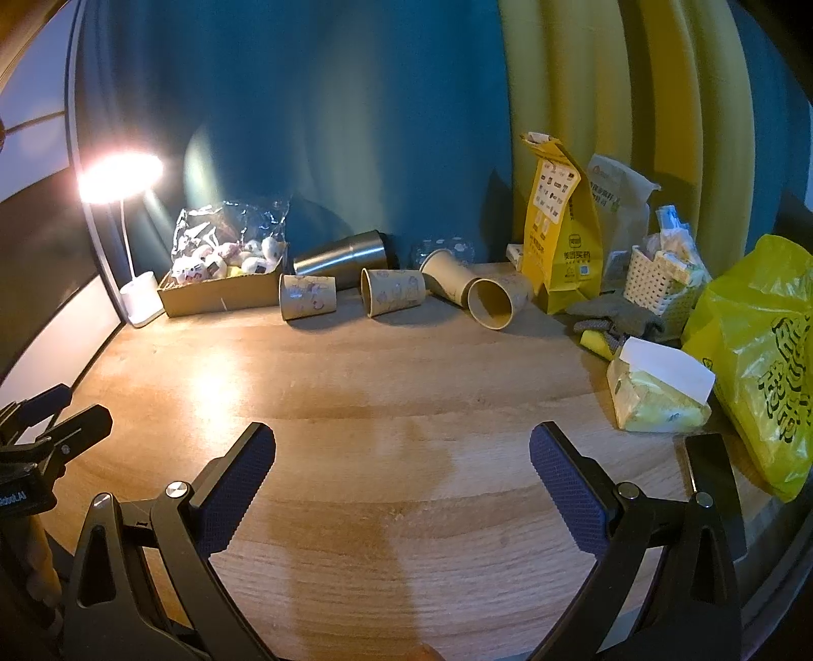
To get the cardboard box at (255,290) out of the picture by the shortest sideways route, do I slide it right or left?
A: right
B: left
B
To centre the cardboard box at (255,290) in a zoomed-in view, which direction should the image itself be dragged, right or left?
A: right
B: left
A
